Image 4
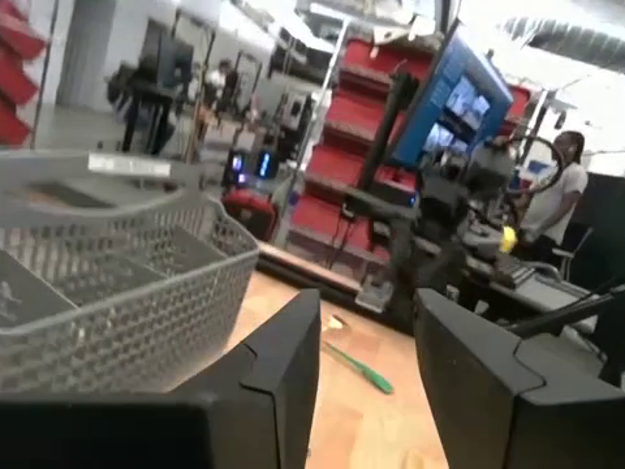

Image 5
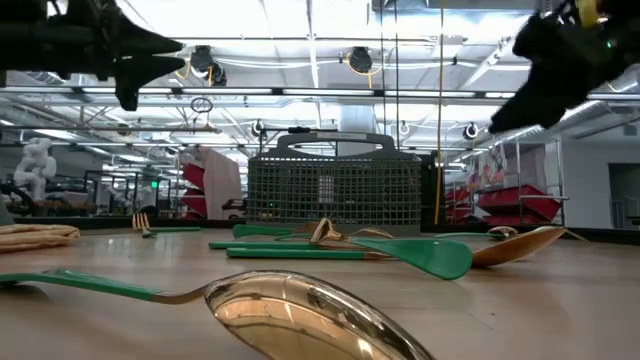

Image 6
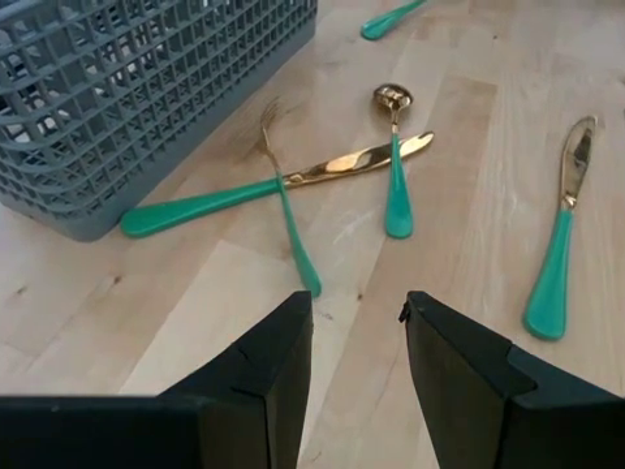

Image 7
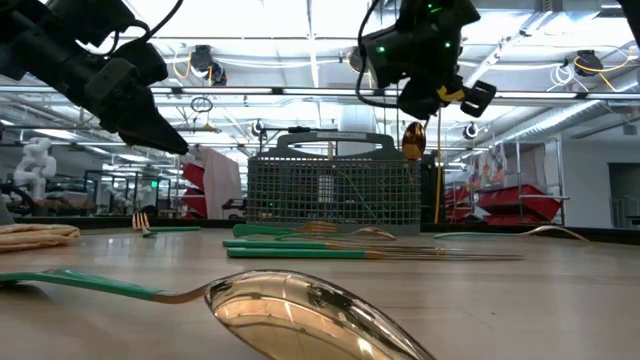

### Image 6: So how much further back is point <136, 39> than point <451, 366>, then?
About 0.15 meters

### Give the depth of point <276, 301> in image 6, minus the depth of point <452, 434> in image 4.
0.15 meters

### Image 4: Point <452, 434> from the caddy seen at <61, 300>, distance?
About 0.27 meters

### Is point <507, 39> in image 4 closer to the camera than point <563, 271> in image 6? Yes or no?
No

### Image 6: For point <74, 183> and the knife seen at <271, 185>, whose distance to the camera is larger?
The knife seen at <271, 185>

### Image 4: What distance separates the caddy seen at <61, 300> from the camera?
About 0.28 meters

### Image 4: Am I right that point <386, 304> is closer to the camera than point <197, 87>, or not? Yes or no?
Yes

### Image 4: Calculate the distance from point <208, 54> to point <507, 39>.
About 3.07 meters

